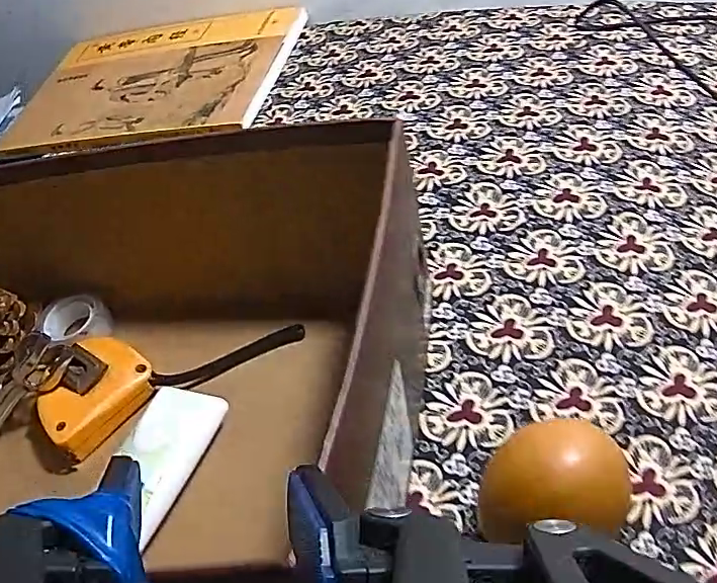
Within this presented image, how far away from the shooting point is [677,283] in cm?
35.3

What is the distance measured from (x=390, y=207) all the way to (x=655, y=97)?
0.949ft

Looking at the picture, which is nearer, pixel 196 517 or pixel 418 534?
pixel 418 534

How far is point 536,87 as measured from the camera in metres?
0.496

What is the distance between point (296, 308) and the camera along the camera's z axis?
38.6 cm

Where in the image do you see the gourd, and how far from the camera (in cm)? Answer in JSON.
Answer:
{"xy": [558, 479], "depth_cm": 24.0}

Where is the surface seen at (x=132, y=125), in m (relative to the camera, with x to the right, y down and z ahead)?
(-0.173, -0.131, 0.559)

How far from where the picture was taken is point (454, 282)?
0.389 m

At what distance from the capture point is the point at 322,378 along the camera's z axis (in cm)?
35.9

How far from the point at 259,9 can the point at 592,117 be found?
0.332m

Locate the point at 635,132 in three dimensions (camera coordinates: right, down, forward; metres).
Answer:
(0.174, -0.097, 0.439)

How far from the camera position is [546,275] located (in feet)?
1.237

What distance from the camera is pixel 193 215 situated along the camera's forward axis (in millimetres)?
354

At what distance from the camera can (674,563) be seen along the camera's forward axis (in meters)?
0.260

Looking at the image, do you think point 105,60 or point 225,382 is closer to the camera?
point 225,382

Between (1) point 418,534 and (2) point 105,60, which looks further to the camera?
(2) point 105,60

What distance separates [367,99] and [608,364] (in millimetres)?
279

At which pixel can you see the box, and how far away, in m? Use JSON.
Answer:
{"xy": [381, 342], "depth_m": 0.245}

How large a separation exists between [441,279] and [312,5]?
35.1 centimetres
